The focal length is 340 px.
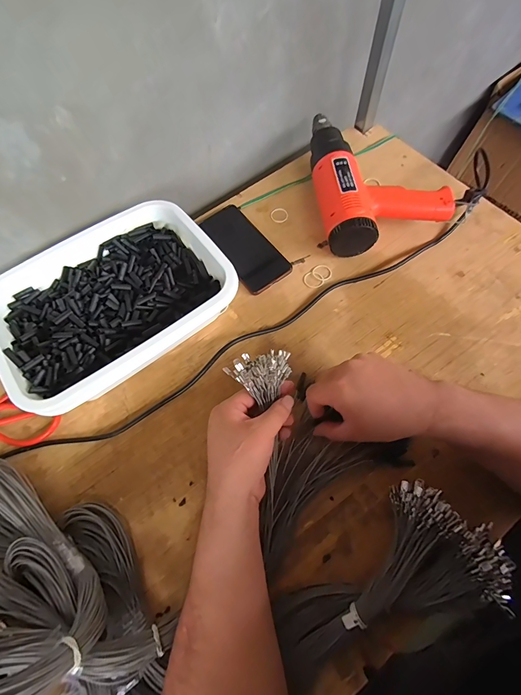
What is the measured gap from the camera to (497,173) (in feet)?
3.521

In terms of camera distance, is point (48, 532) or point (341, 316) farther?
point (341, 316)

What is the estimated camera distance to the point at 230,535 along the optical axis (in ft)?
1.013

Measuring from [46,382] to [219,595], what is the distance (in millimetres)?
287

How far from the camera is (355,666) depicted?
0.335m

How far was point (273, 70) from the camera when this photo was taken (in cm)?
53.5

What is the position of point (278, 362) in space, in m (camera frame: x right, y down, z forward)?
(0.020, 0.017, 0.372)

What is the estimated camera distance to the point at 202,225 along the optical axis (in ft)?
1.895

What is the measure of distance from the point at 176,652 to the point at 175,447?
195 millimetres

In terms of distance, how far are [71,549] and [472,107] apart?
147.5cm

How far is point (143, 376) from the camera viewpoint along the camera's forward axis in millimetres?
466

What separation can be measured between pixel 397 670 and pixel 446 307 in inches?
19.48

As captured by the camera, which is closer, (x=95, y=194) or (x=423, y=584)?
(x=423, y=584)

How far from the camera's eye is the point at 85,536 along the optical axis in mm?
388

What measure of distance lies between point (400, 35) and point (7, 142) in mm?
818

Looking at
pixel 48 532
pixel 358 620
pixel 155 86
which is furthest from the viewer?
pixel 155 86

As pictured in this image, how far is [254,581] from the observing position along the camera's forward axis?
313mm

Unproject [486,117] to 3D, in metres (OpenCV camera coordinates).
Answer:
(0.682, -0.694, 1.012)

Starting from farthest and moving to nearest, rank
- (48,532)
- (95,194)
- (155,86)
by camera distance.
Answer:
(95,194)
(155,86)
(48,532)

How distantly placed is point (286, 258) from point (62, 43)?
357 millimetres

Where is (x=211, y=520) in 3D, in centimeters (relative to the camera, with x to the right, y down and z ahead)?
(-4.5, 15.9, 30.9)

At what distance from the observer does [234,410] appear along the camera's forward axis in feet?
1.173
